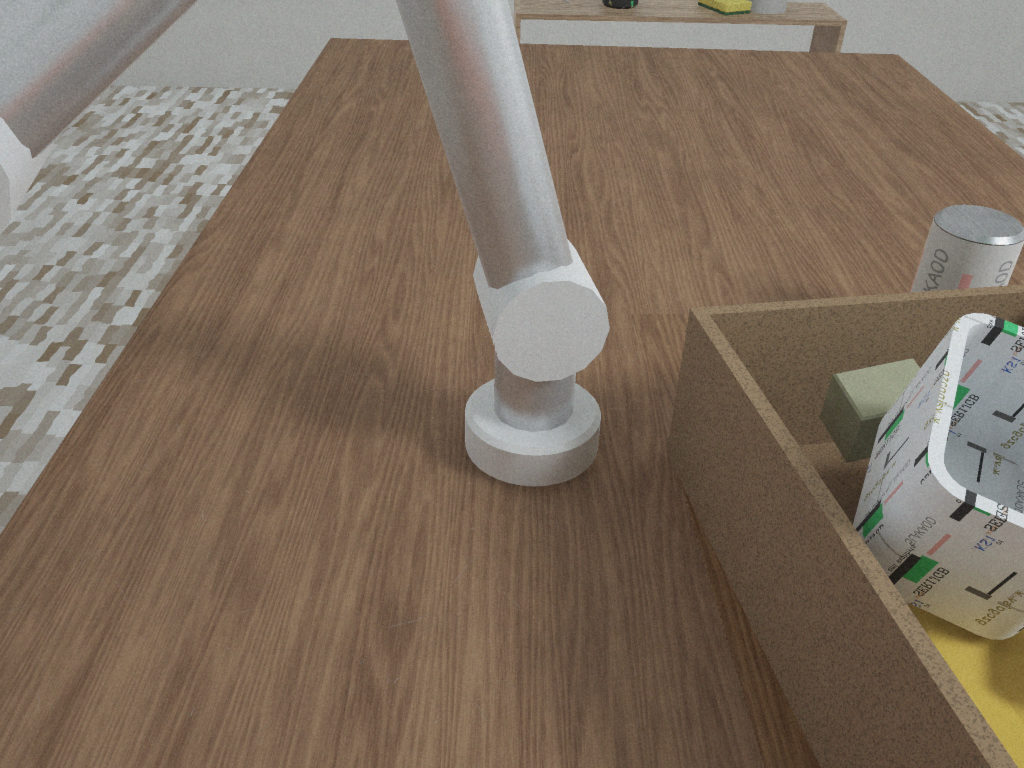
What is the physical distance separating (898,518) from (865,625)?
0.054 meters

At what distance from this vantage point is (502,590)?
534mm

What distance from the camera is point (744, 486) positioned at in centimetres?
51.0

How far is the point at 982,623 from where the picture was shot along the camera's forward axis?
0.428 m

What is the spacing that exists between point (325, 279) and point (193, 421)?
0.226m

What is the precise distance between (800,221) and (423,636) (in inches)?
26.24

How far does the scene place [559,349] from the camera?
55.2 centimetres

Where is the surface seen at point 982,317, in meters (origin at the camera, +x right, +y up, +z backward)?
(0.237, 0.033, -0.451)

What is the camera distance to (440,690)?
47.7 centimetres

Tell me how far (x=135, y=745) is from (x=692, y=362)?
0.383m

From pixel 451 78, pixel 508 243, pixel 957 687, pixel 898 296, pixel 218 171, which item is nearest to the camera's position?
pixel 957 687

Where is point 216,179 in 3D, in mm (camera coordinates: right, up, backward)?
(-996, 689, -3022)

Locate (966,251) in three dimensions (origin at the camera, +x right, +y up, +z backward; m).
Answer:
(0.341, 0.099, -0.673)

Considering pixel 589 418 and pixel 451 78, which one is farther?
pixel 589 418

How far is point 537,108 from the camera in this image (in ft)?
4.093

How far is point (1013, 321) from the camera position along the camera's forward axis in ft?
2.016

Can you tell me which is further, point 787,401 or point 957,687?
point 787,401

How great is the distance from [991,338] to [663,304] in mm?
378

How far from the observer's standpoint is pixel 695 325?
1.856 feet

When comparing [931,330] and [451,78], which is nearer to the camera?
[451,78]

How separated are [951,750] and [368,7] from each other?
12.384ft

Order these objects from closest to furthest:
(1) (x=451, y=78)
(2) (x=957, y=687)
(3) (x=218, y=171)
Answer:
(2) (x=957, y=687), (1) (x=451, y=78), (3) (x=218, y=171)

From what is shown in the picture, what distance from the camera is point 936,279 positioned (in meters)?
0.698
